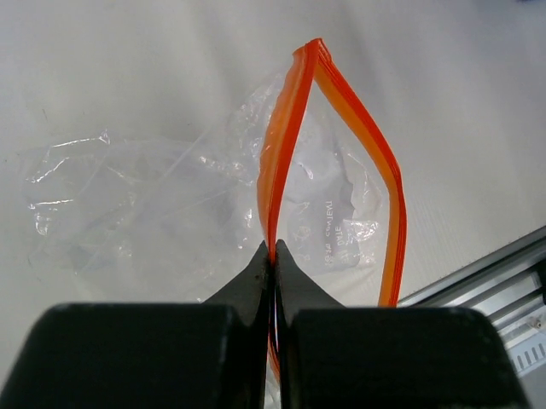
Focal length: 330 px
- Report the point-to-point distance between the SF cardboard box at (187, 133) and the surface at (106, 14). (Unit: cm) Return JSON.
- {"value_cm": null}
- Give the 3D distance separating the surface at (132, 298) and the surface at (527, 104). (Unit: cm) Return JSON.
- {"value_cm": 51.3}
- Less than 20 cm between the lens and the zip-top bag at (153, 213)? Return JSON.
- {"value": false}
